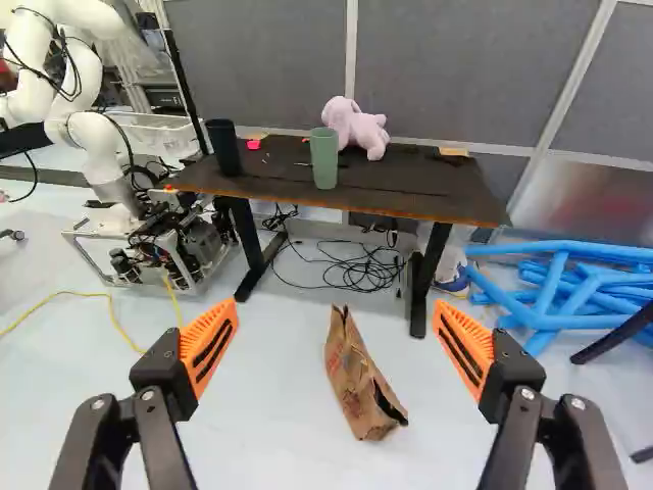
Input: If I stand where the camera is, which way do I move my hand to go from the dark cup at (220, 130) to the green cup at (322, 137), left or right?
Output: right
Input: Would turning the camera to the left make the dark cup at (220, 130) drift toward the edge of the frame?
Output: no
